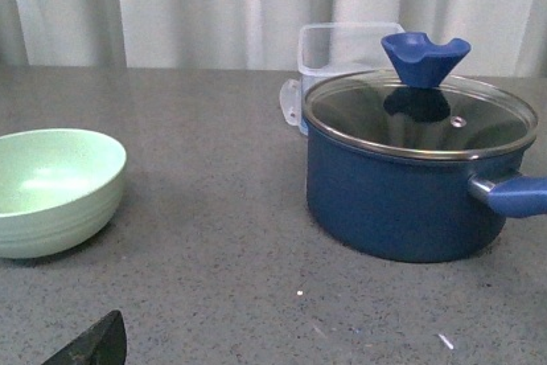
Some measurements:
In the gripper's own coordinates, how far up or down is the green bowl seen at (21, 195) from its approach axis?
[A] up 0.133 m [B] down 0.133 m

B

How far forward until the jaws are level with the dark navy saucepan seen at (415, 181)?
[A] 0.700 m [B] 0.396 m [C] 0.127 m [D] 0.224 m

D

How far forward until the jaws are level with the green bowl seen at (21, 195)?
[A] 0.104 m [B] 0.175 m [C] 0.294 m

C

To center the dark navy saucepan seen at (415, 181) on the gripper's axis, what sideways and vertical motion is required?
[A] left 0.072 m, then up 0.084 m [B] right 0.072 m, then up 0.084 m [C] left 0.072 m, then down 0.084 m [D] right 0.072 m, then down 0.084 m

D

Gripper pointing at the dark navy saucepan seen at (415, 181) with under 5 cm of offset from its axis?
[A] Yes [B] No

B

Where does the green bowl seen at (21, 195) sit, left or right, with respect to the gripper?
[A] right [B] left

B

